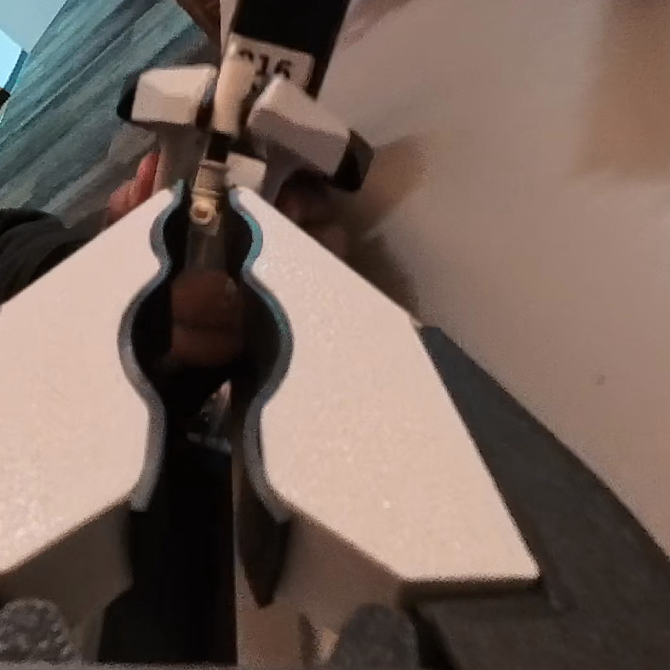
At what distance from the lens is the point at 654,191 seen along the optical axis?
0.221m

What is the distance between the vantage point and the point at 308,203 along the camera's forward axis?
258 mm

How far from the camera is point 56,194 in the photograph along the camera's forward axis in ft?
8.160

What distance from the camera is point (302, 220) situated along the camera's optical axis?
253 millimetres

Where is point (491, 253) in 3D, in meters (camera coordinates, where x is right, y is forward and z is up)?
(0.049, 0.243, 0.030)

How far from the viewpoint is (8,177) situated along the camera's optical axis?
3.000m

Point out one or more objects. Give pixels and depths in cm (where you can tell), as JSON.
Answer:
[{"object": "small white-tipped pin", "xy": [203, 212]}, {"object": "grey table", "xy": [630, 141], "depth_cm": 23.4}]

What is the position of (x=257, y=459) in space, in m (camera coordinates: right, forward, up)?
(-0.010, 0.078, -0.013)

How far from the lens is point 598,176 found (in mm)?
235

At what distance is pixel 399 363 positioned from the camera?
92 millimetres

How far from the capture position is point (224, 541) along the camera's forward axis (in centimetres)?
25.1
